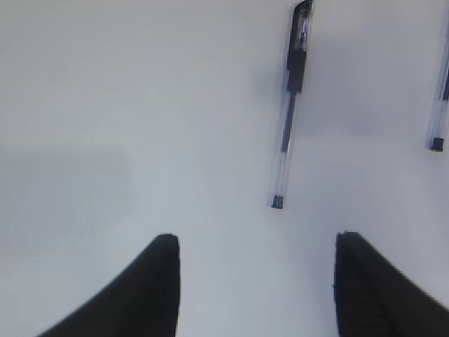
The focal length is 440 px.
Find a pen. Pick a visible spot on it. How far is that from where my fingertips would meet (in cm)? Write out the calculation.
Where the fingertips would meet: pixel (257, 264), depth ~ 12.0 cm
Pen: pixel (303, 10), depth ~ 31.9 cm
Forward = object depth - fingertip depth = 31.9 - 12.0 = 19.9 cm
Right of the fingertips ~ 3.7 cm
Down from the fingertips ~ -13.1 cm
Straight-line distance = sqrt(forward**2 + right**2 + down**2) = sqrt(19.9**2 + 3.7**2 + (-13.1)**2) = 24.1 cm
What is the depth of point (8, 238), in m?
0.303
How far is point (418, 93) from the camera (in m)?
0.320
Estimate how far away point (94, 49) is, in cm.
31.8
